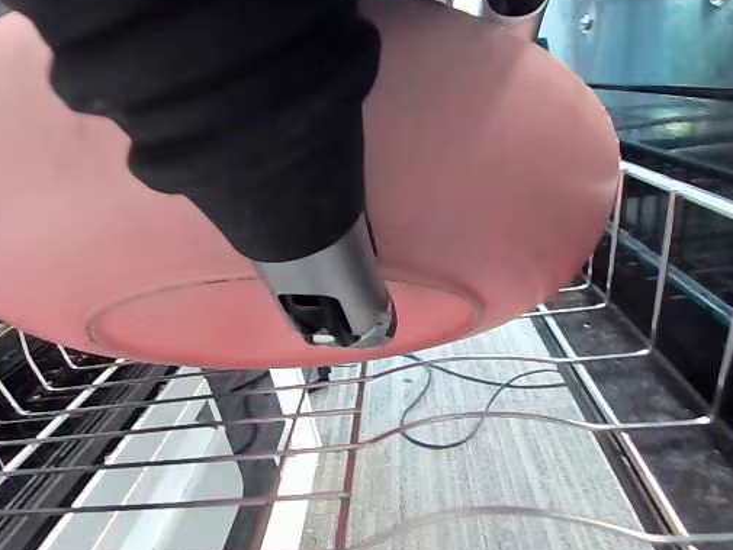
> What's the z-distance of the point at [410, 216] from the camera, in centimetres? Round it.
10 centimetres
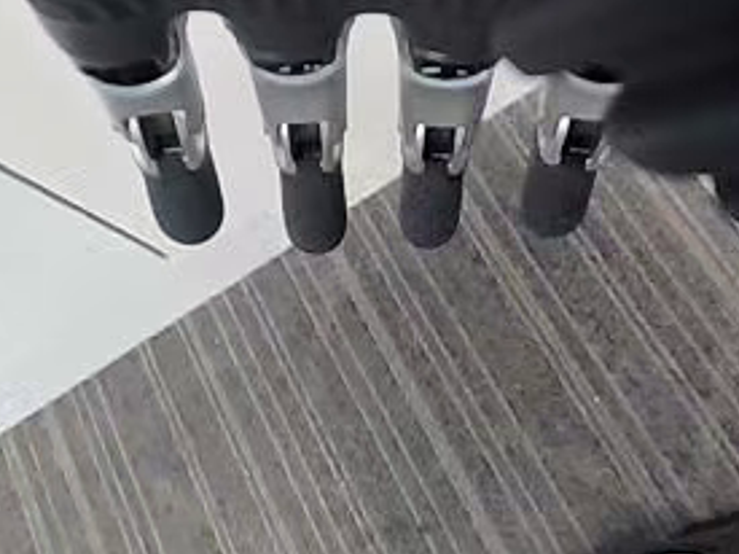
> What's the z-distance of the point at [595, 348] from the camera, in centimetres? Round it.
57 centimetres
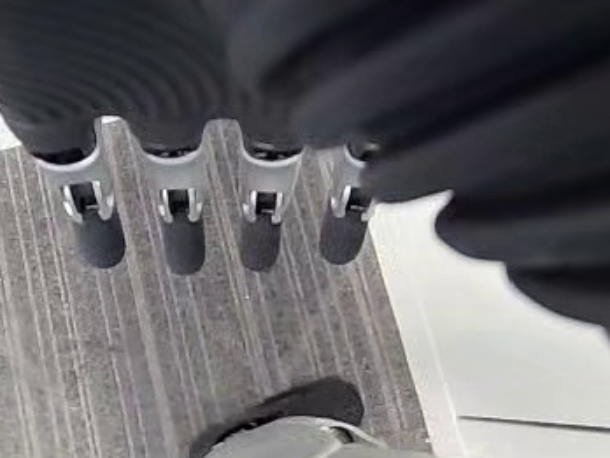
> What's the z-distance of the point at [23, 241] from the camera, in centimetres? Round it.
54 centimetres
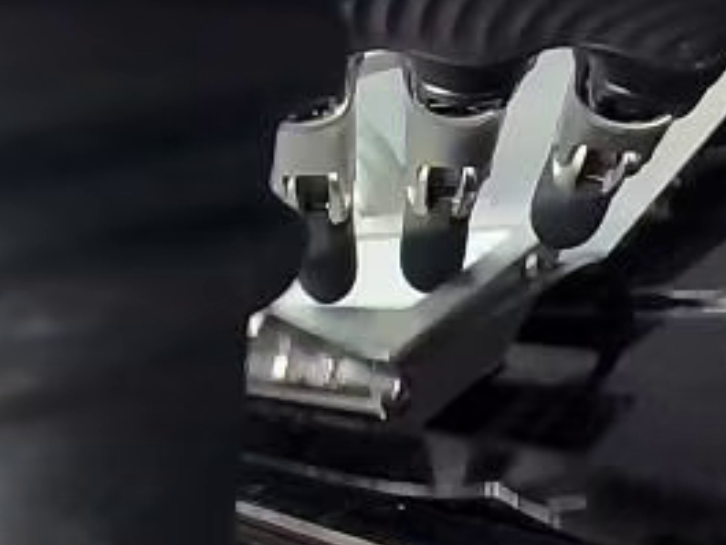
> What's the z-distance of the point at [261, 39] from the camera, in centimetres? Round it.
5 centimetres
